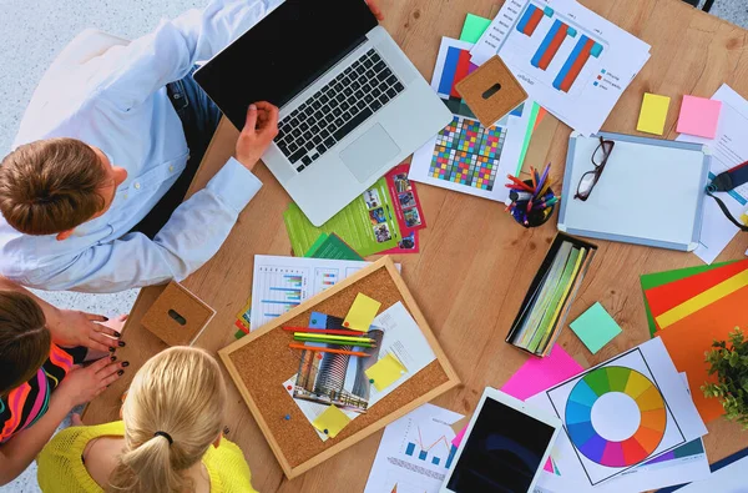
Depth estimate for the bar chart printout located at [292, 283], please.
206 cm
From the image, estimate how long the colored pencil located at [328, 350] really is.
17 cm
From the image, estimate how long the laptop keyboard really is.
28 cm
